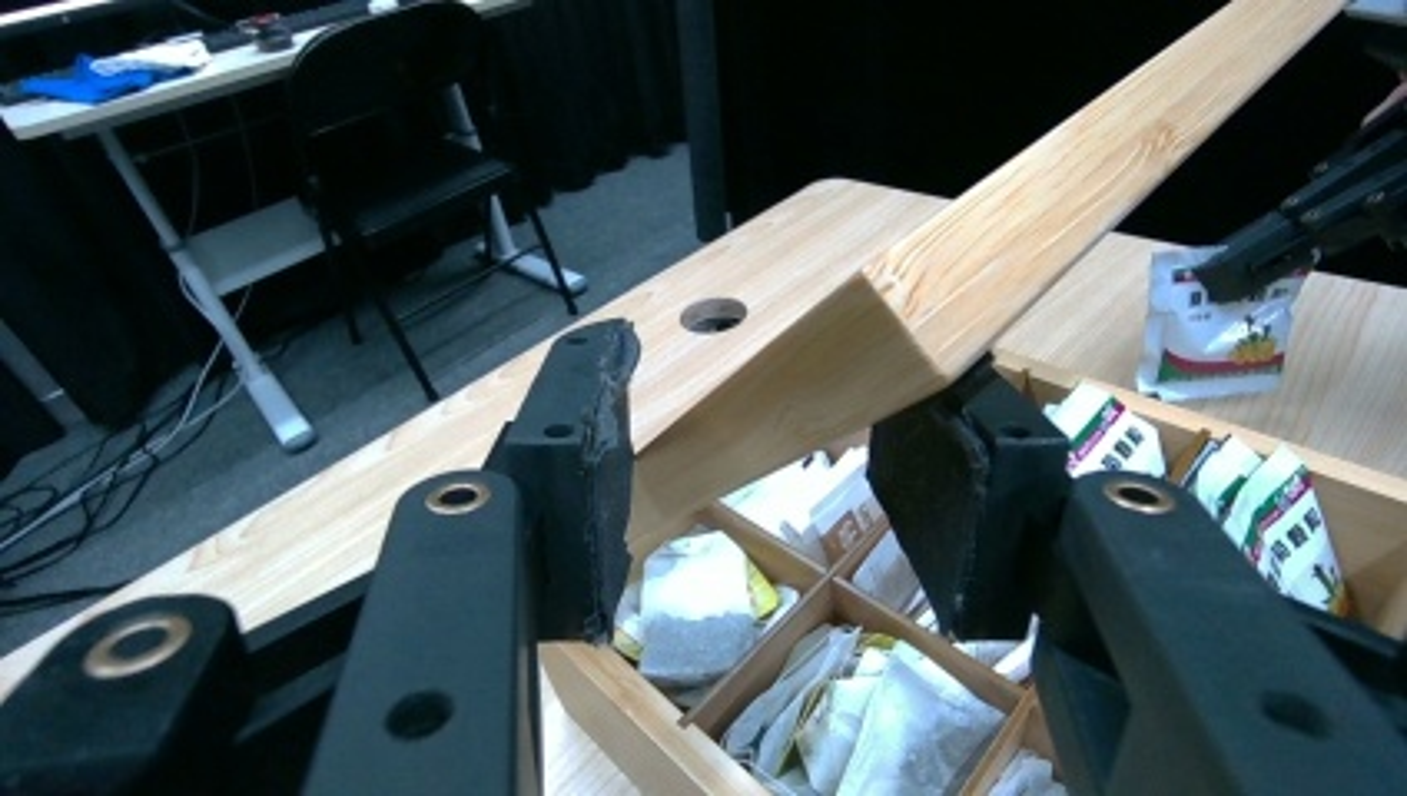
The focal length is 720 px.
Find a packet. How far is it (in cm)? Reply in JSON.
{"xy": [1212, 343], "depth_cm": 35.7}
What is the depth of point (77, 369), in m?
1.670
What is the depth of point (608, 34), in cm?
257.1
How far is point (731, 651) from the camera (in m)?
0.237
